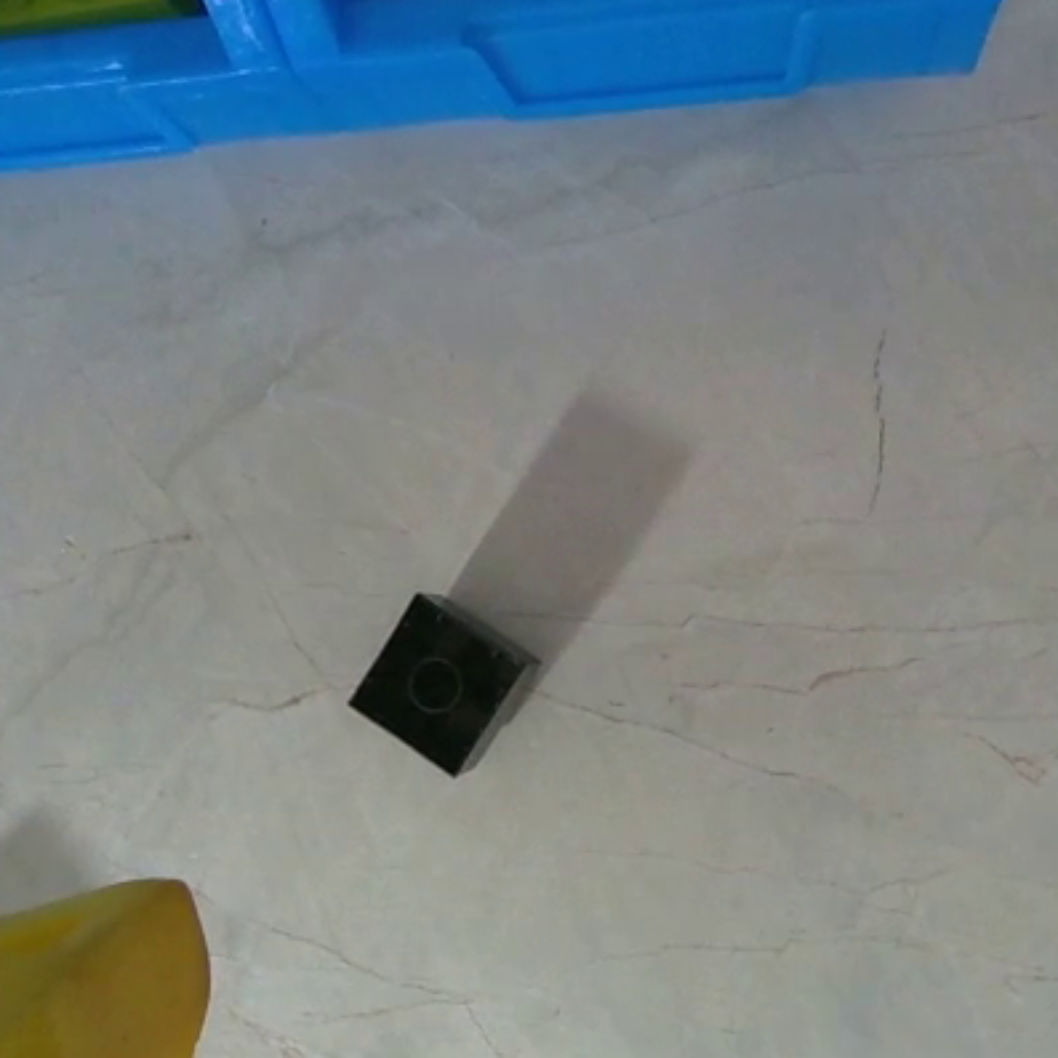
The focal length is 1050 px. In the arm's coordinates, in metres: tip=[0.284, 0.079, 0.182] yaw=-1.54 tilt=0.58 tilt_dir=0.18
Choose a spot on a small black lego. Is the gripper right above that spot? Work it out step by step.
Small black lego: at (443, 683)
Where the gripper would land: (715, 757)
Offset right in the picture ≈ -0.063 m
Offset up in the picture ≈ 0.019 m
Picture right, in the arm's axes = (cos(yaw), sin(yaw)) = (cos(-1.54), sin(-1.54)) = (0.031, -1.000)
Picture up, in the arm's axes = (-sin(yaw), cos(yaw)) = (1.000, 0.031)
Move = offset right * picture right + offset up * picture up = -0.063 * (0.031, -1.000) + 0.019 * (1.000, 0.031) = (0.017, 0.064) m
New position = tip + move = (0.284, 0.079) + (0.017, 0.064) = (0.301, 0.143) m
Length of the move = sqrt(0.017^2 + 0.064^2) = 0.066 m
Lined up (within 0.02 m)? 0.066 >= 0.02, so no
